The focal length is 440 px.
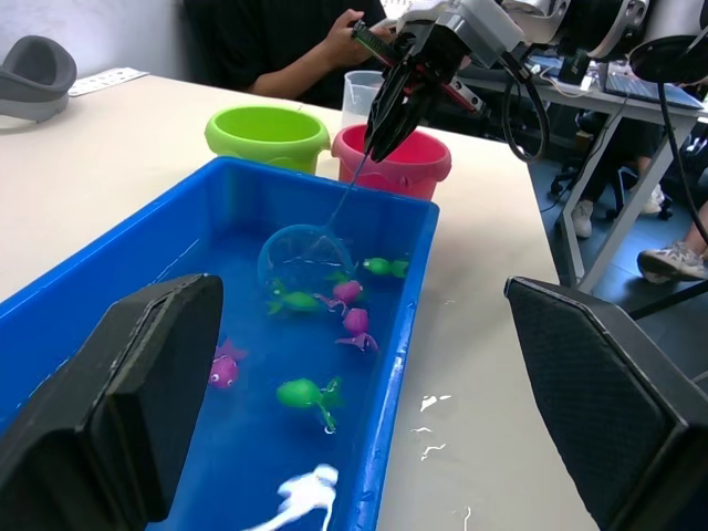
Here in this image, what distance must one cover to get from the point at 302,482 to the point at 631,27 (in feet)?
1.317

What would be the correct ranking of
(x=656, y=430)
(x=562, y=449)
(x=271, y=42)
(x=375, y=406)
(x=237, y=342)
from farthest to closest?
(x=271, y=42)
(x=237, y=342)
(x=375, y=406)
(x=562, y=449)
(x=656, y=430)

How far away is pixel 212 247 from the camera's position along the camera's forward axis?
36.7 centimetres

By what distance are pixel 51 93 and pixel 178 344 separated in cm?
66.2

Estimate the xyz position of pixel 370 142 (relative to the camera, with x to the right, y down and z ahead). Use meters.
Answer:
(0.015, -0.095, 0.339)

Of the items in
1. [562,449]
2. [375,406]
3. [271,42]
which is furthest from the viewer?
[271,42]

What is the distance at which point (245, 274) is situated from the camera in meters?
0.350

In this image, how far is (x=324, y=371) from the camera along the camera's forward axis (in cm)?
27.2

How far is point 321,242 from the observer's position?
14.23 inches

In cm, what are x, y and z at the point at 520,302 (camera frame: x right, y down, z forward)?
(3.8, 0.9, 9.6)

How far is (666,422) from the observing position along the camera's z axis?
57mm

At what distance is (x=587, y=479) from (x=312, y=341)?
23.2 centimetres

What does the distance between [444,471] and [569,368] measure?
0.192 metres

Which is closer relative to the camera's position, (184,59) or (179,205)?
(179,205)

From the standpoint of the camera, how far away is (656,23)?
0.329 metres

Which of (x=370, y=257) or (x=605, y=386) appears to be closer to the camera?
(x=605, y=386)

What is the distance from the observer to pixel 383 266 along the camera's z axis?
35.2cm

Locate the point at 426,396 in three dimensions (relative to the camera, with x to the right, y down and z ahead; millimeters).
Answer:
(49, 85, 280)

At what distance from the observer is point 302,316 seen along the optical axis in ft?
1.025

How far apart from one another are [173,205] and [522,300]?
0.890ft

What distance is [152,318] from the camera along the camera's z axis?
68mm

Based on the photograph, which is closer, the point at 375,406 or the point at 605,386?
the point at 605,386

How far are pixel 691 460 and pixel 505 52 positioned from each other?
0.298 m
